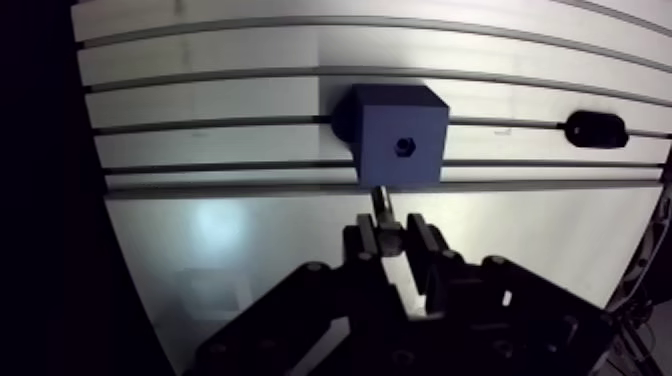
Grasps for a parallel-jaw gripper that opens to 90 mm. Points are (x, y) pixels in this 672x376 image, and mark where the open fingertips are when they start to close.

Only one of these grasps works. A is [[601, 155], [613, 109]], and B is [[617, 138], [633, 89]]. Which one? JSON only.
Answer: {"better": "A", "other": "finger_hits_object"}

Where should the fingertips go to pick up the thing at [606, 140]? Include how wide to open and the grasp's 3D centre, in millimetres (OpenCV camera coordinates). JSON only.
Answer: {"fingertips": [[597, 158], [607, 104]], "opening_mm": 72, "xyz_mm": [349, -74, 380]}

